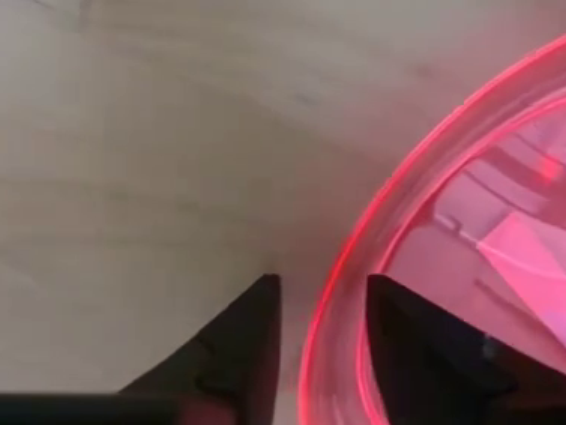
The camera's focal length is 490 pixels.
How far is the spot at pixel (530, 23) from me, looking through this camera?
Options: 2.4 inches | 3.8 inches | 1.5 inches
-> 3.8 inches
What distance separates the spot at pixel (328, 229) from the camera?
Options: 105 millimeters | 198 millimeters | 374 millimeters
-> 105 millimeters
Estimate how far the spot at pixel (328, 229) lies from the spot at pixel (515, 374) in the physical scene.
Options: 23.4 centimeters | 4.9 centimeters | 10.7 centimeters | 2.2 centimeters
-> 4.9 centimeters
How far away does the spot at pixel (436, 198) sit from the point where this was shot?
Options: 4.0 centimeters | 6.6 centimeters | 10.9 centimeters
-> 10.9 centimeters
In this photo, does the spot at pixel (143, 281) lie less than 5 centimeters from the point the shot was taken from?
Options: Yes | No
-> No
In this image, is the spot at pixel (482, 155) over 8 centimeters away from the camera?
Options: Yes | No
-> Yes
